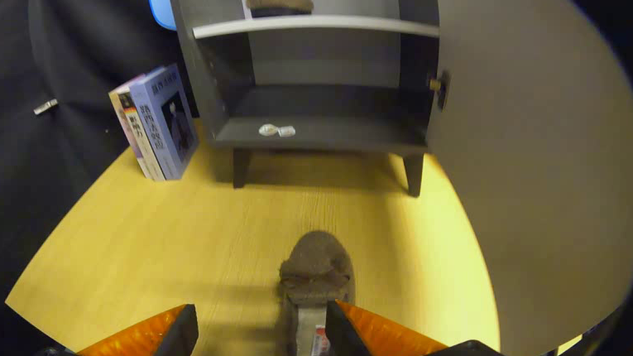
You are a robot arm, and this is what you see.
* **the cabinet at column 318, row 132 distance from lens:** 43 cm
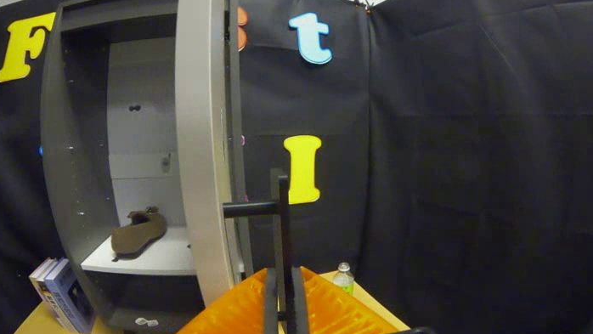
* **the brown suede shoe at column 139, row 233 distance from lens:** 49 cm
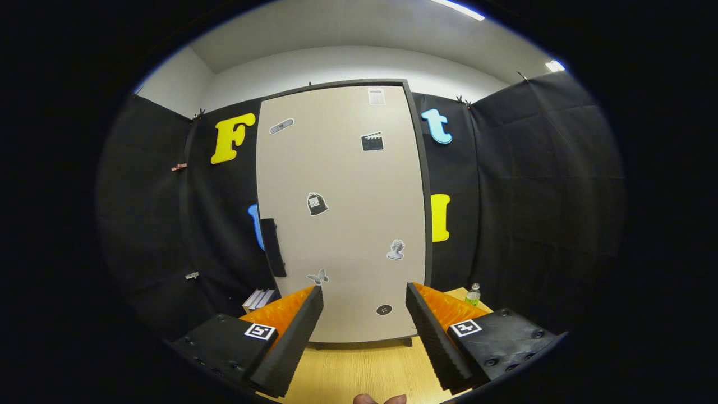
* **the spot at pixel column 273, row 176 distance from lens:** 30 cm
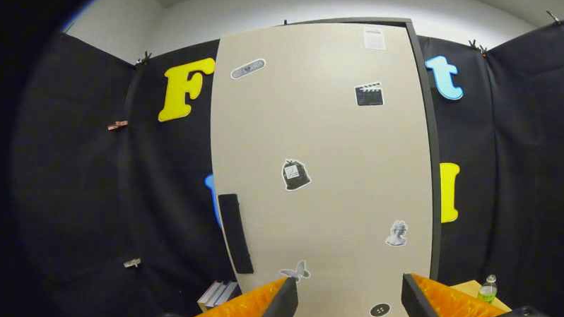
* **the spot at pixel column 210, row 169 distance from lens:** 80 cm
